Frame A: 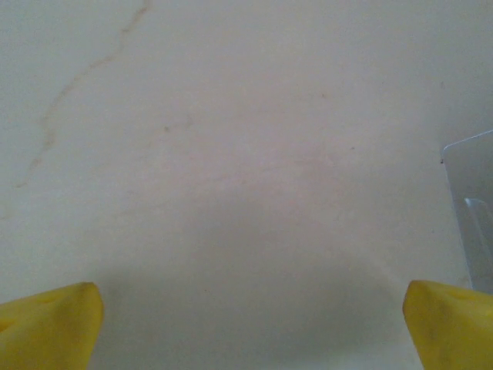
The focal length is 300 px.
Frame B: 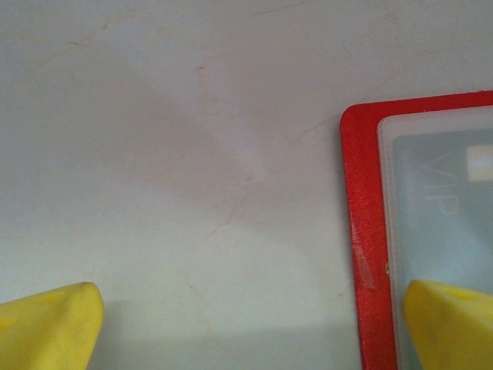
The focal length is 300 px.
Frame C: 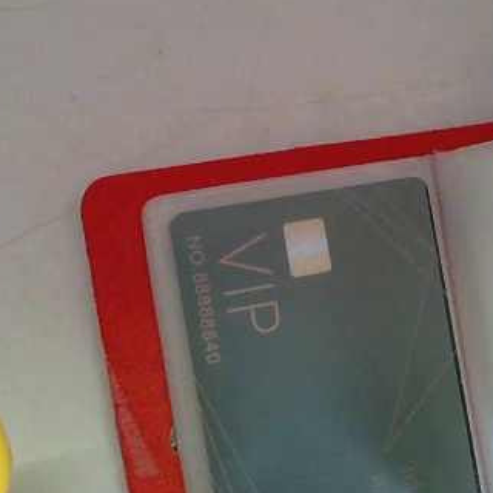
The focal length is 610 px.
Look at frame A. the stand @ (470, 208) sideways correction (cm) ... right 8.8
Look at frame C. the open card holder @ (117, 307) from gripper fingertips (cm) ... 5.0
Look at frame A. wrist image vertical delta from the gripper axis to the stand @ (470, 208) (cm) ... up 1.1
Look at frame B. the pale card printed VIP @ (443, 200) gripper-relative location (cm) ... right 6.3; up 2.4; forward 1.8
